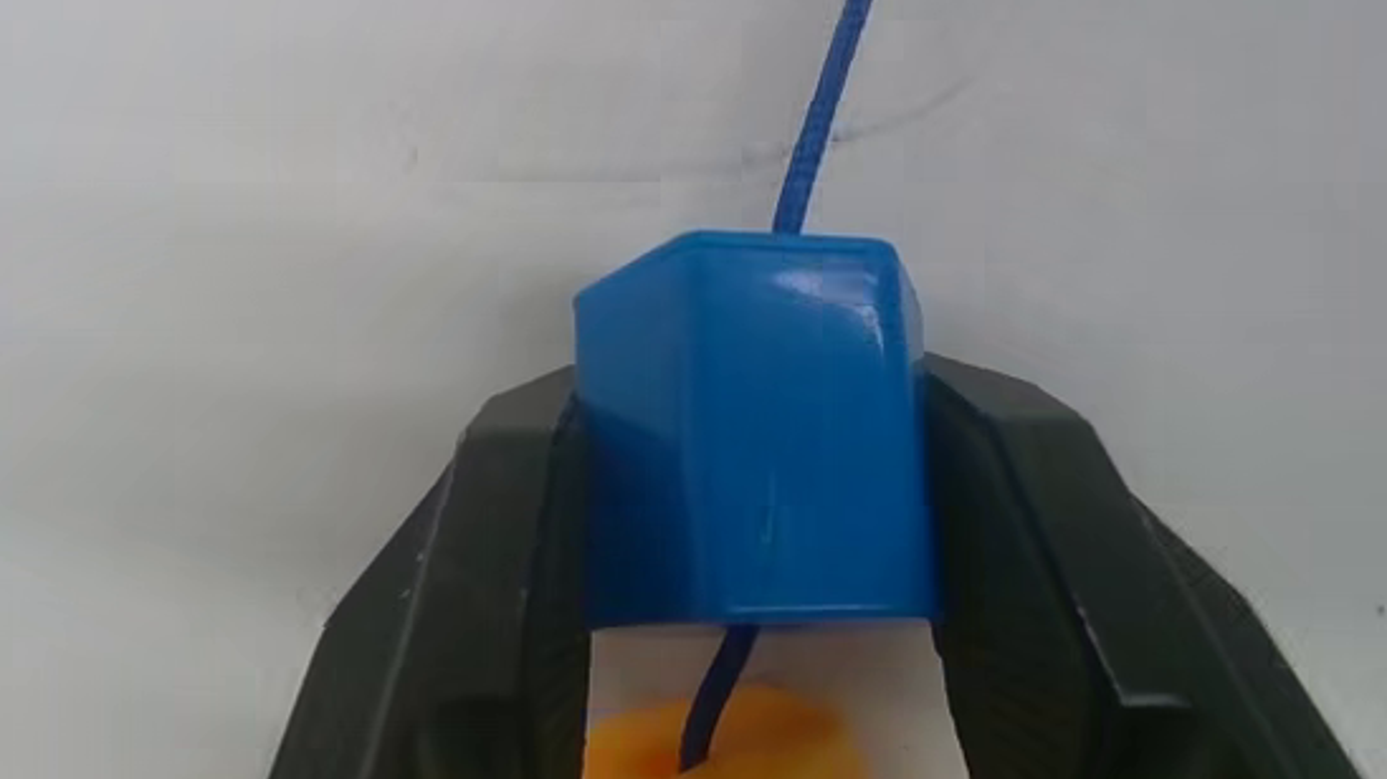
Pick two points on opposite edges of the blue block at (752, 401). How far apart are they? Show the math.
Real size ~ 3.1 cm
Endpoints: (744, 233), (763, 620)
Size in the image = sqrt((763 - 744)**2 + (620 - 233)**2) = 387 px
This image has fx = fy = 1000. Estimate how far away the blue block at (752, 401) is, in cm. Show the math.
Depth = focal length * real size / size in the image = 1000 * 3.1 / 387 = 8.0 cm
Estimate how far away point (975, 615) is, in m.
0.07
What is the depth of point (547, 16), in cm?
12.2
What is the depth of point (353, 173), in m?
0.12
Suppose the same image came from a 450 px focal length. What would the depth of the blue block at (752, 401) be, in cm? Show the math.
Depth = focal length * real size / size in the image = 450 * 3.1 / 387 = 3.6 cm
